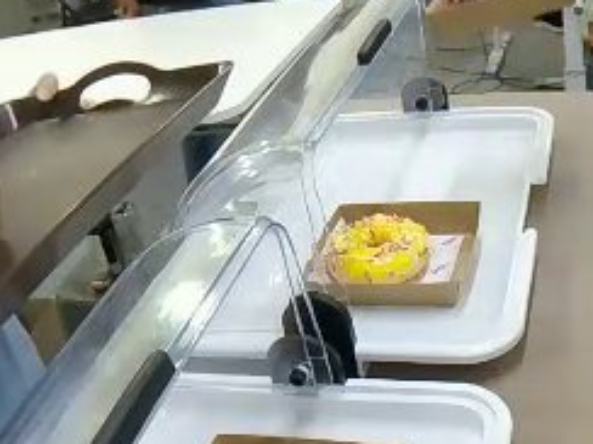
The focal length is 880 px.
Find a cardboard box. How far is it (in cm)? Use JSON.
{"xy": [443, 219], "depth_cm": 83.3}
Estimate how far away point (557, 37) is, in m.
4.366
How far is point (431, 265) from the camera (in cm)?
79.1
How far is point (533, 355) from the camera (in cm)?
68.4
